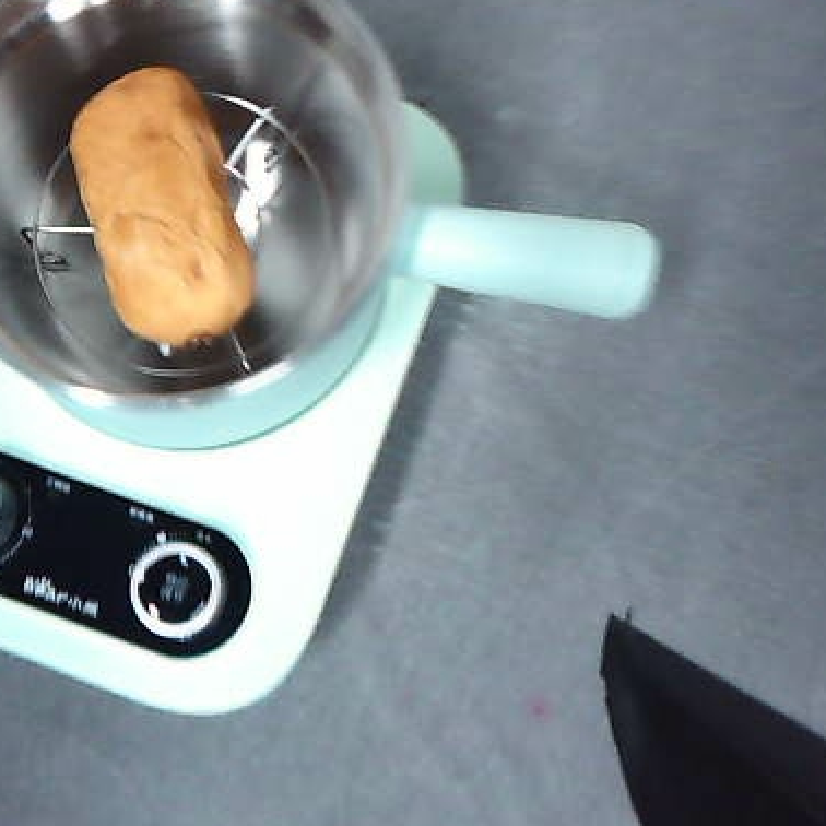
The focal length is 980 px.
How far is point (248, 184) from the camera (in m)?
0.363
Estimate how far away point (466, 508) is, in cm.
42.4
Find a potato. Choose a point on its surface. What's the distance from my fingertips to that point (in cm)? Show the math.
Where the fingertips would meet: at (289, 659), depth ≈ 12.3 cm
Potato: at (145, 147), depth ≈ 30.7 cm
Forward = object depth - fingertip depth = 30.7 - 12.3 = 18.4 cm
Right of the fingertips ≈ -4.4 cm
Down from the fingertips ≈ -11.6 cm
Straight-line distance = √(forward² + right² + down²) = √(18.4² + (-4.4)² + (-11.6)²) = 22.2 cm
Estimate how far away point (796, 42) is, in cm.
46.3
